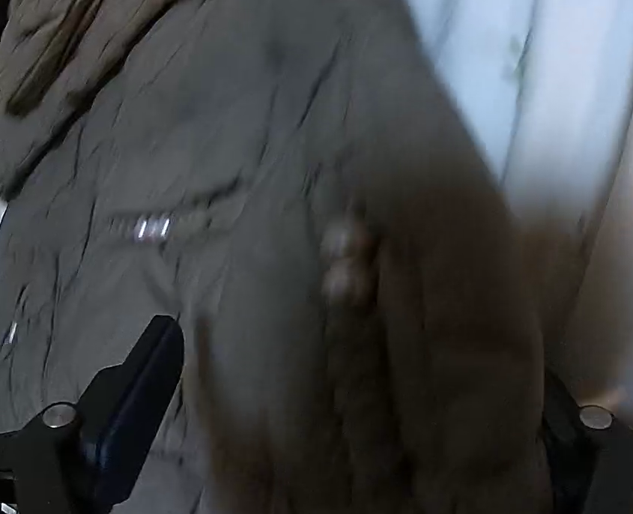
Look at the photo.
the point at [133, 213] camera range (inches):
8.1
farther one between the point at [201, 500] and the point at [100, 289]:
point at [100, 289]
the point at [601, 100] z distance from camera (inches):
4.2
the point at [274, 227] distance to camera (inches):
5.0
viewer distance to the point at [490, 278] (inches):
3.3
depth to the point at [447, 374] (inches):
3.3
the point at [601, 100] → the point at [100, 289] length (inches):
8.9
